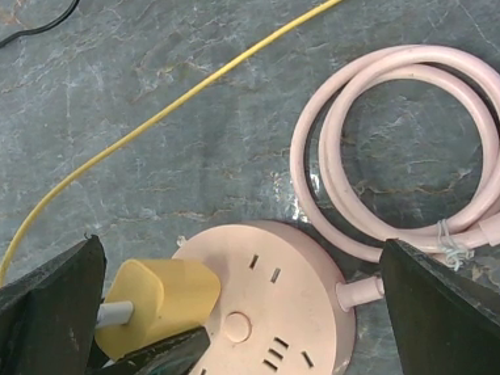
Prompt: so is the yellow plug more than 100 millimetres from the fingertips in a straight line or what? Reply YES or NO.
Response: NO

Prompt: If the goal is alignment with the socket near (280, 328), is the correct sideways move for the gripper right or left?
Response: right

